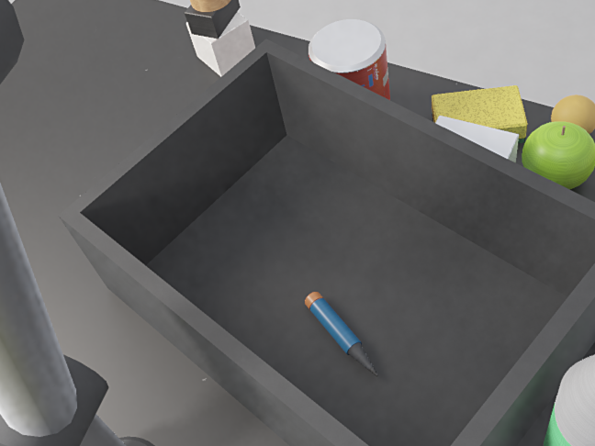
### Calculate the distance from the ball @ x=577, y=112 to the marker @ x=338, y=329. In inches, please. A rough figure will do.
12 inches or so.

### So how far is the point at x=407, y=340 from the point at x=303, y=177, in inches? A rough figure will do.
roughly 8 inches

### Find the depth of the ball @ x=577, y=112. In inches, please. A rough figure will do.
That's 28 inches.

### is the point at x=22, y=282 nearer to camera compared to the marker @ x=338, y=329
yes

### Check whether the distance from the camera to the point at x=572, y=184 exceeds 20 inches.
yes

